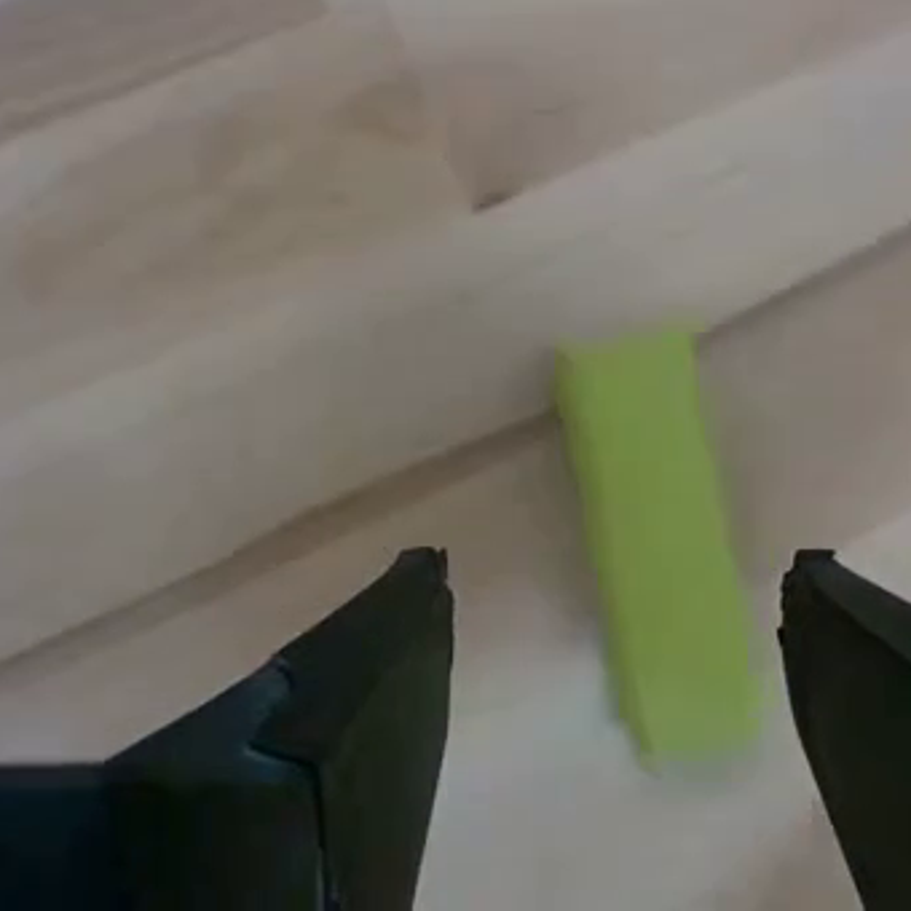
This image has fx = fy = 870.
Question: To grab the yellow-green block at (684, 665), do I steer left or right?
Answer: Right!

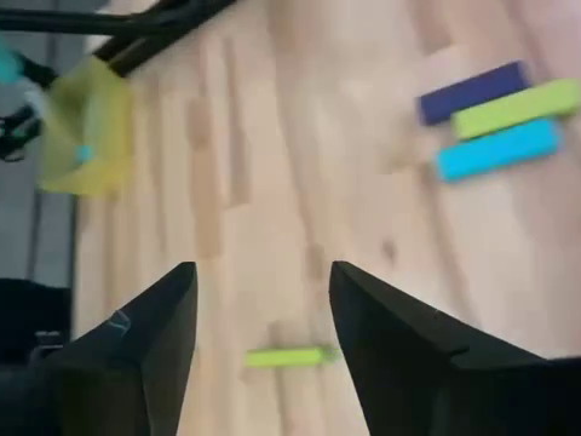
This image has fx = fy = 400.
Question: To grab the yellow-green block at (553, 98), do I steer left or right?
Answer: Right!

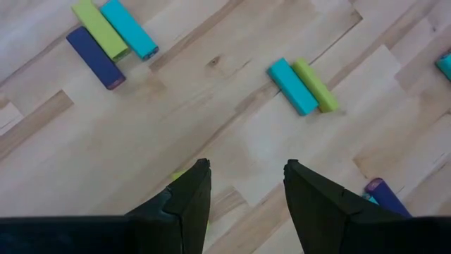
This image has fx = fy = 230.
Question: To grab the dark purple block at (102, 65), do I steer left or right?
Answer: Left!

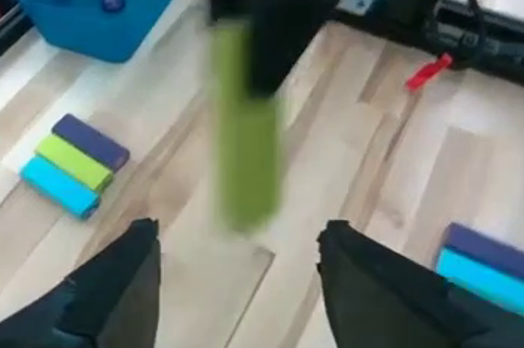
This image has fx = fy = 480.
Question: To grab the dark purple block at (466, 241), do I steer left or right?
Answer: Right!

